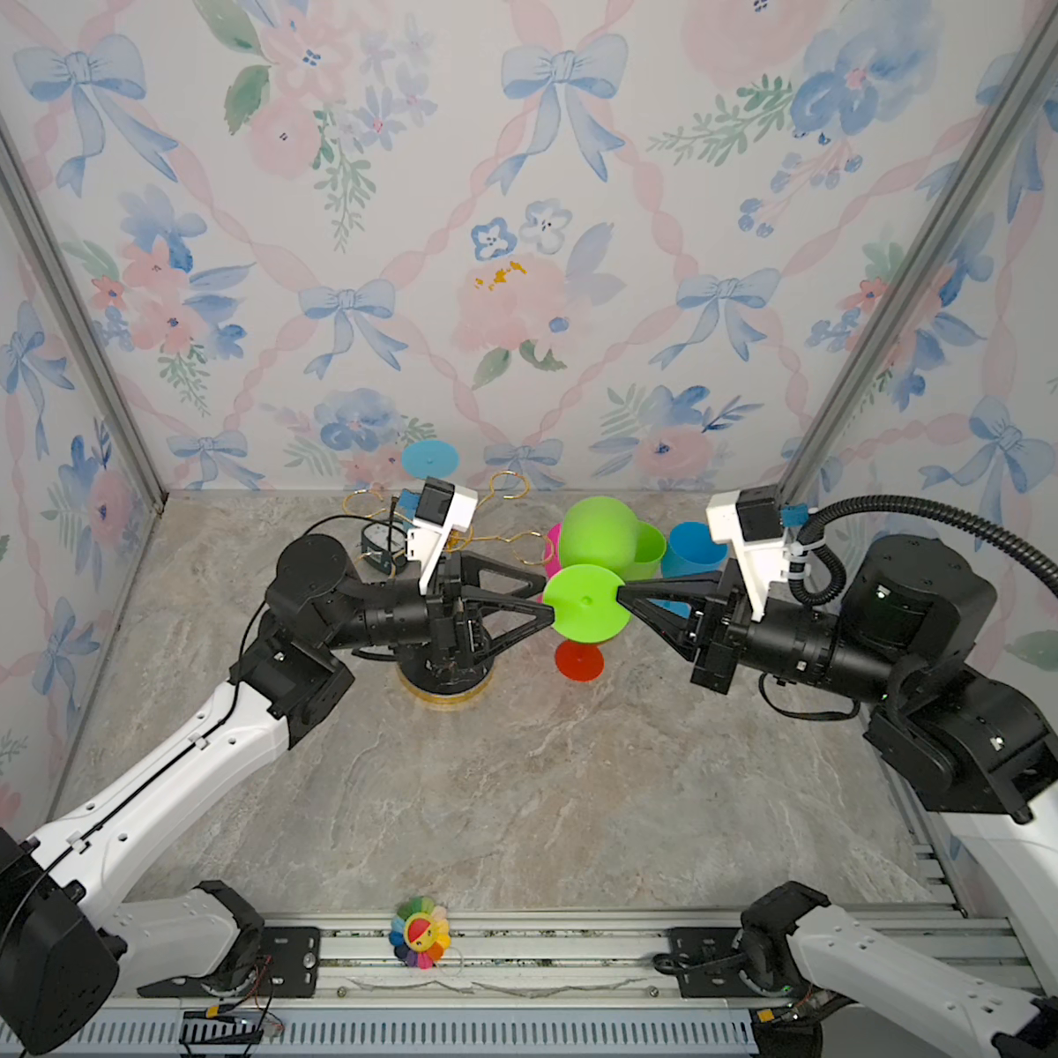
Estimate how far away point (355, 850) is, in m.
0.840
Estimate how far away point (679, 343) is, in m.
1.036
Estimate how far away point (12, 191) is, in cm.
82.1
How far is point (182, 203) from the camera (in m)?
0.871
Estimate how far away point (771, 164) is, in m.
0.833
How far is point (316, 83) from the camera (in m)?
0.775
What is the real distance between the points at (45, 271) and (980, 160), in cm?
119.8
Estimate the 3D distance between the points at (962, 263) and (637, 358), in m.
0.418
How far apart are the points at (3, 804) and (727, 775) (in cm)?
95.0
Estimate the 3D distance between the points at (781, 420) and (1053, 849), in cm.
89.5
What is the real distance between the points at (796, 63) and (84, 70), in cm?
81.9
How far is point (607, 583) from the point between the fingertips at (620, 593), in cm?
1.5
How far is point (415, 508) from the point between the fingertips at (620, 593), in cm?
18.6
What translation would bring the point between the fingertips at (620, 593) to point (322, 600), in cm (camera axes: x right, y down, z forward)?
-23.9, 0.2, -6.4
